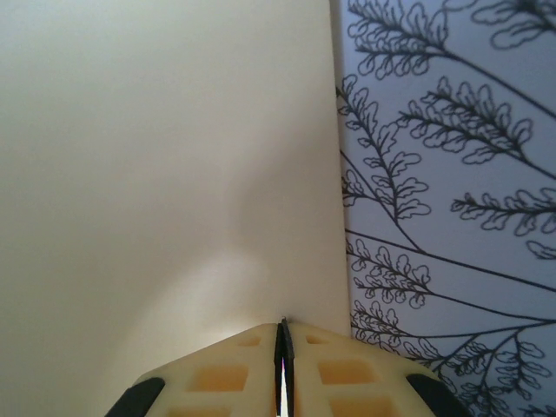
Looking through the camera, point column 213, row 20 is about 0.062 m away.
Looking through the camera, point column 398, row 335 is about 0.071 m away.
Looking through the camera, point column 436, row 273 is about 0.060 m away.
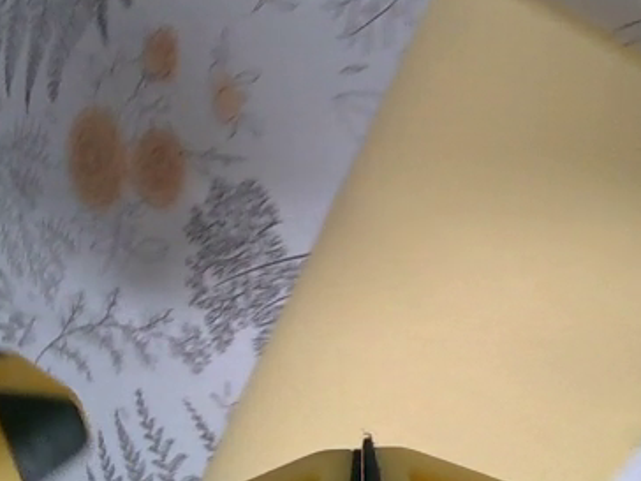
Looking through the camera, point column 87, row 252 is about 0.286 m away.
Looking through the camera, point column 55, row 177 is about 0.296 m away.
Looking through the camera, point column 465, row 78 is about 0.166 m away.
